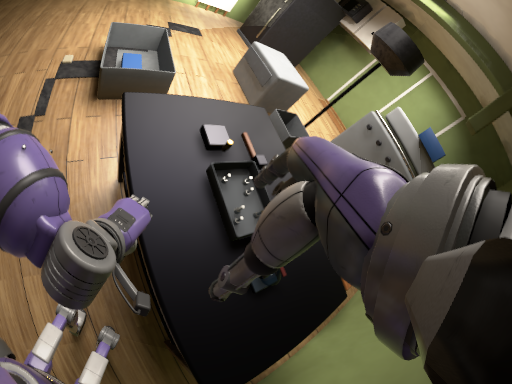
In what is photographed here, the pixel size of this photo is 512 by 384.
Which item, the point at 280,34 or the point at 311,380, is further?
the point at 280,34

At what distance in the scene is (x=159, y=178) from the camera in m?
0.694

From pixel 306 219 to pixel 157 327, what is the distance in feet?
4.666

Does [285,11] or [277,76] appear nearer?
[277,76]

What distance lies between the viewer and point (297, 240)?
0.300 feet

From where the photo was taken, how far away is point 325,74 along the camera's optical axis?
14.936ft

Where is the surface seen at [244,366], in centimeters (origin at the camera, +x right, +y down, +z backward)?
(-3.9, 59.8, -54.9)

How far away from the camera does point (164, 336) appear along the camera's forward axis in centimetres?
103.1

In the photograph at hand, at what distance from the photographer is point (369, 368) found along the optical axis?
0.857 meters

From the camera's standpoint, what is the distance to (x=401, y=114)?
237.2 centimetres

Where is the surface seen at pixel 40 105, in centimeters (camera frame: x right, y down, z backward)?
(-182.9, -73.4, -100.1)

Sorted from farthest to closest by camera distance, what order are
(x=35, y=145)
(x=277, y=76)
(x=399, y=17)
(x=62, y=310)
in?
1. (x=399, y=17)
2. (x=277, y=76)
3. (x=62, y=310)
4. (x=35, y=145)

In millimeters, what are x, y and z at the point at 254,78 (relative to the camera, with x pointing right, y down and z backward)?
(-19, -1459, -2445)

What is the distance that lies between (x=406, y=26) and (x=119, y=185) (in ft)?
18.685

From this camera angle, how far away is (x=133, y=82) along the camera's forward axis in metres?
1.454

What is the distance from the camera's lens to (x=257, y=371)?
56.0 cm

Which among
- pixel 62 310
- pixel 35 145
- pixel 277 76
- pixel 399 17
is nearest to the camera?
pixel 35 145

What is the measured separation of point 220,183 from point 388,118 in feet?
9.469

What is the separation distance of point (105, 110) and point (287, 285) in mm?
1914

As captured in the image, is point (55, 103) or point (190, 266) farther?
point (55, 103)

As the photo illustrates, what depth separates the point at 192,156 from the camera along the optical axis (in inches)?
32.16

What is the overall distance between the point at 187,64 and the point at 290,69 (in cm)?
136.9

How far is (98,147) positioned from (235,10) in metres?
5.127
